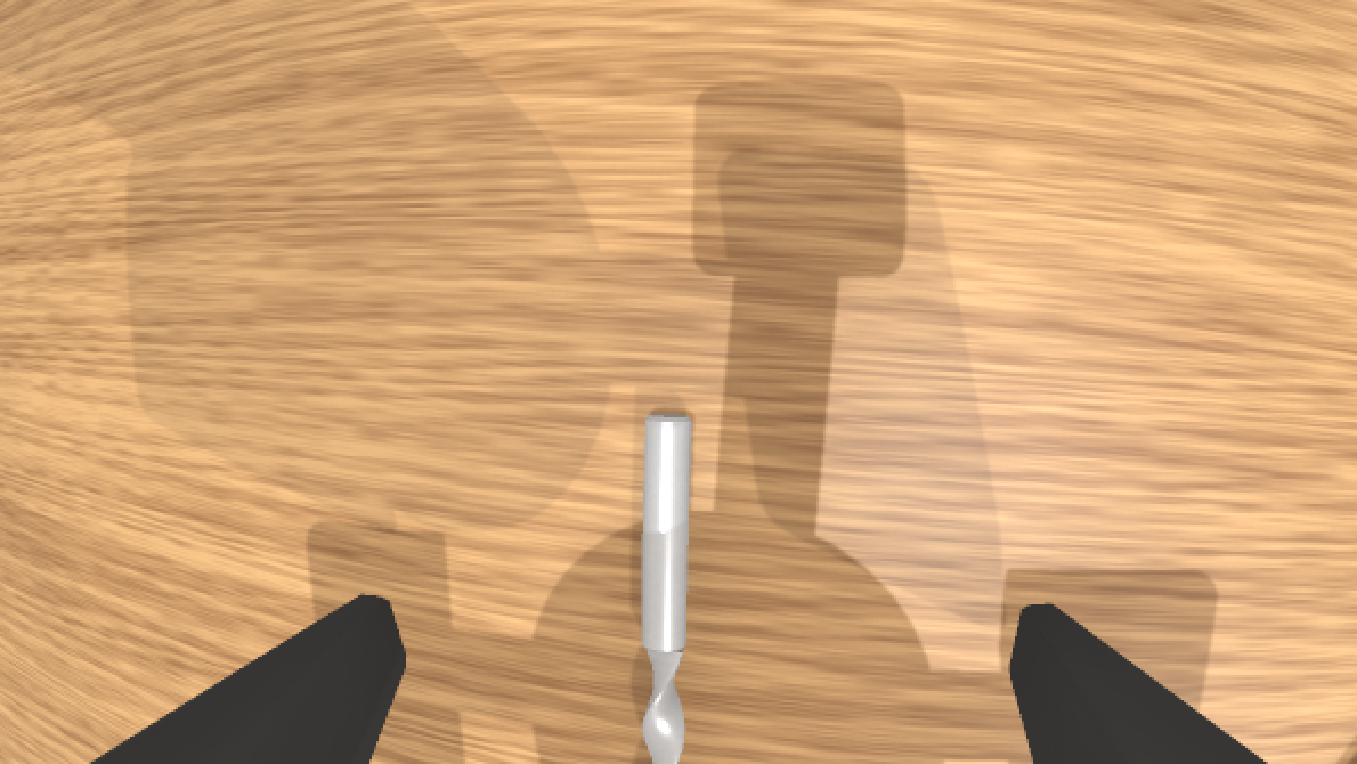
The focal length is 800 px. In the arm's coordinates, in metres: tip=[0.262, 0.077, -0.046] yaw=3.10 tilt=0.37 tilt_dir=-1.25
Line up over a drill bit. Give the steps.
Drill bit: pixel (664, 621)
Going straight down, the gripper lands at: (718, 613)
Error right in the image ≈ -0.006 m
Error up in the image ≈ 0.001 m
Image right, in the arm's axes = (cos(yaw), sin(yaw)) = (cos(3.10), sin(3.10)) = (-0.999, 0.042)
Image up, in the arm's axes = (-sin(yaw), cos(yaw)) = (-0.042, -0.999)
Move = error right × image right + error up × image up = -0.006 × (-0.999, 0.042) + 0.001 × (-0.042, -0.999) = (0.006, -0.001) m
New position = tip + move = (0.262, 0.077) + (0.006, -0.001) = (0.268, 0.076) m
Distance to move = √(0.006² + (-0.001)²) = 0.006 m
Already lined up (within 0.02 m)? 0.006 < 0.02, so yes
